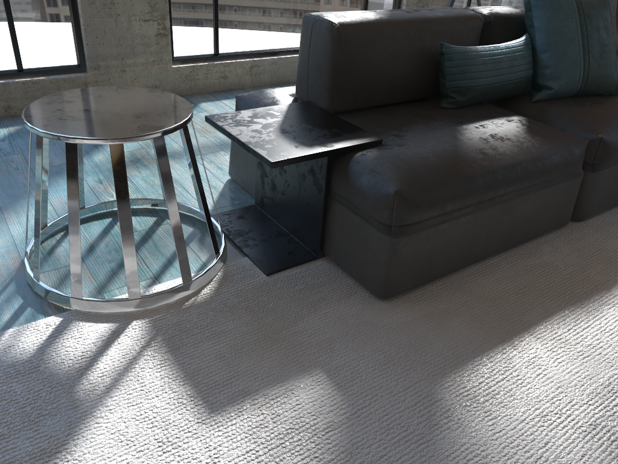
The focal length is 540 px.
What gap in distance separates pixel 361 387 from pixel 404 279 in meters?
0.41

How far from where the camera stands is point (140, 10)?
112 inches

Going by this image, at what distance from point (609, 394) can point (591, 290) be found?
465mm

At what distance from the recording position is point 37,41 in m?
2.69

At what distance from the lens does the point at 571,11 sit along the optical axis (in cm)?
217

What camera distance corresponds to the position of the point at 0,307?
1.47 meters

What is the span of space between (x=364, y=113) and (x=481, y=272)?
0.71 meters

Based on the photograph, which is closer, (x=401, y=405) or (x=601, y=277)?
(x=401, y=405)

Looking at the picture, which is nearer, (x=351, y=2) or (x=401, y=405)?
(x=401, y=405)

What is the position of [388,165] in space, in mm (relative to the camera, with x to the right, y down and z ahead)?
(230, -190, 1542)

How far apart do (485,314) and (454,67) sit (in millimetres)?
945

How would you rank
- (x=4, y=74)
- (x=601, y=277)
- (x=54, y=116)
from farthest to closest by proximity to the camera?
(x=4, y=74)
(x=601, y=277)
(x=54, y=116)

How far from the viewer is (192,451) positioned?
1.12m

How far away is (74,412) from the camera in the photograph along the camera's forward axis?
1184 millimetres

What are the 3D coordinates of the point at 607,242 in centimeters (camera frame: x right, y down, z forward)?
(111, 4, 199)

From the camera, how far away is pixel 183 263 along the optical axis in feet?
5.03

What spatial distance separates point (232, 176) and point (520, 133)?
1.11 meters

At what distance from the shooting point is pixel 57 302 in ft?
4.88

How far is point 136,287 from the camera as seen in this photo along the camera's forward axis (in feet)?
4.83

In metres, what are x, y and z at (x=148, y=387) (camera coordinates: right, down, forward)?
(-0.38, 0.37, 1.26)

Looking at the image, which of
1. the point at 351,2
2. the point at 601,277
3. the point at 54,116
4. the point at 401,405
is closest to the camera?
the point at 401,405

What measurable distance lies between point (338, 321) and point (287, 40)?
2514mm

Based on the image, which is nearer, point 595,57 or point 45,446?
point 45,446
